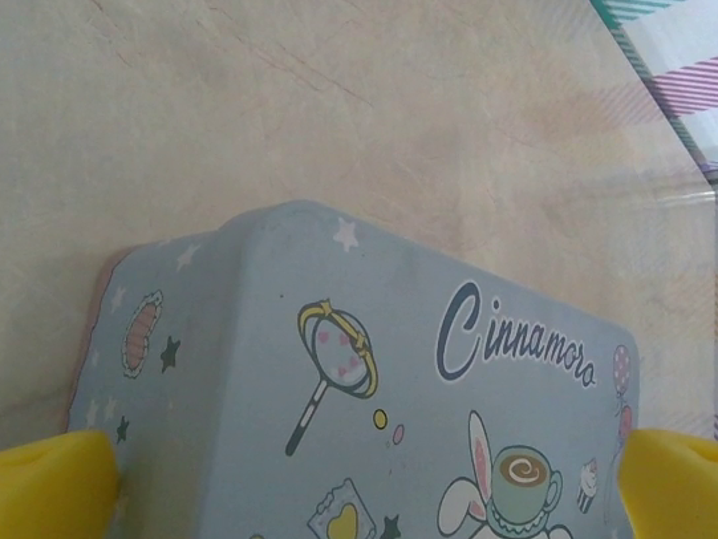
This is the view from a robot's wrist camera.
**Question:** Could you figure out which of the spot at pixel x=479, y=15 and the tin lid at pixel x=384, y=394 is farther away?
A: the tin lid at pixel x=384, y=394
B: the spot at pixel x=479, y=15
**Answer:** B

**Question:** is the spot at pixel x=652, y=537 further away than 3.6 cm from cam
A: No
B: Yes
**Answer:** B

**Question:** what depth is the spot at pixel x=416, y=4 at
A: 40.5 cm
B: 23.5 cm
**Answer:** B

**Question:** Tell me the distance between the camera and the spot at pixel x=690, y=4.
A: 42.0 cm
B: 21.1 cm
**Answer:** A

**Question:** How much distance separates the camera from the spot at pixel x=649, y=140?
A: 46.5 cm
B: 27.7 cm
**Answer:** A

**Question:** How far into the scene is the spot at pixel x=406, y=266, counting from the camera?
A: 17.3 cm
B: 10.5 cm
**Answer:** B

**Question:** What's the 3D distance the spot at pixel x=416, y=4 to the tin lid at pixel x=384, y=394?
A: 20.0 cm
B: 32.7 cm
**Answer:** A

